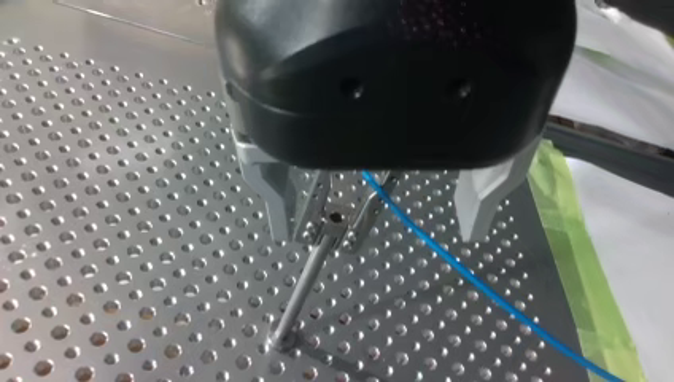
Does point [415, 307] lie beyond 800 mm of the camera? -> no
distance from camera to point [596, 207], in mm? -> about 481 mm
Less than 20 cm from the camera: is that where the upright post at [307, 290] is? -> no
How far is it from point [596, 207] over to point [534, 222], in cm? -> about 8.7 cm
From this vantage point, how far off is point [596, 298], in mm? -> about 404 mm
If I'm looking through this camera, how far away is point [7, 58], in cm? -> about 37.8 cm
